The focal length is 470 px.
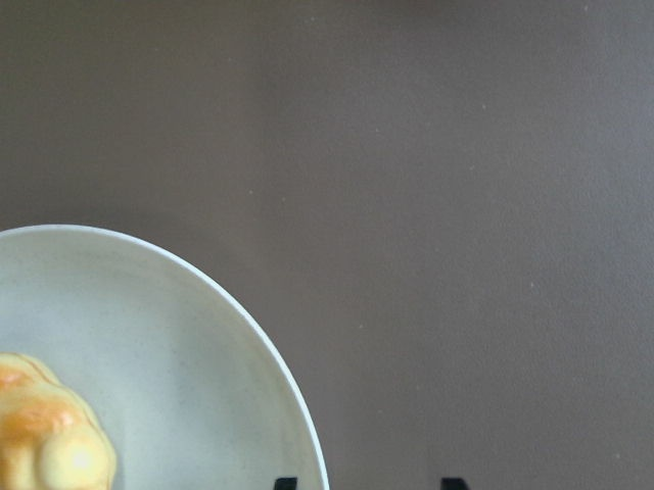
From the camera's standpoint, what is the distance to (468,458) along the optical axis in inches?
6.72

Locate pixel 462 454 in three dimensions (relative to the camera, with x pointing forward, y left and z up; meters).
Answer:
(0.171, -0.049, -0.077)

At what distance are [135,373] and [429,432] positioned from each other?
11.3 centimetres

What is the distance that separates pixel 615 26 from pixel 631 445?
0.15 m

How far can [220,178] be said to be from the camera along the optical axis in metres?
0.19

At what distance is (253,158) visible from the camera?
0.19 metres

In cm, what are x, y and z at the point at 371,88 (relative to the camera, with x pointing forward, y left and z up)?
(18.9, -1.7, 6.2)

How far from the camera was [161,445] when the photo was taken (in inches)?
6.97

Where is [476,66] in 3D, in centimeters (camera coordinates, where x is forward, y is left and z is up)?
(18.4, -5.8, 6.9)

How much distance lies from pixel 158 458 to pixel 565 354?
0.507 ft

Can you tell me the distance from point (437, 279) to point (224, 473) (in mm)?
106

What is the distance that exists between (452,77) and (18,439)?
20.3cm

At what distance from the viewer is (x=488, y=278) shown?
0.18 m

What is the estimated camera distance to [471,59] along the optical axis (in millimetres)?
185

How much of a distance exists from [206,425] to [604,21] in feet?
0.70

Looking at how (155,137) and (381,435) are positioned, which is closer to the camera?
(381,435)

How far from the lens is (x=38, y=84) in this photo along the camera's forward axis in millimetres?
208

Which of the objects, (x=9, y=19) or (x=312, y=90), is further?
(x=9, y=19)

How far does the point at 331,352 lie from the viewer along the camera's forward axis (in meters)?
0.18

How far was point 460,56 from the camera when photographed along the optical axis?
0.608 feet
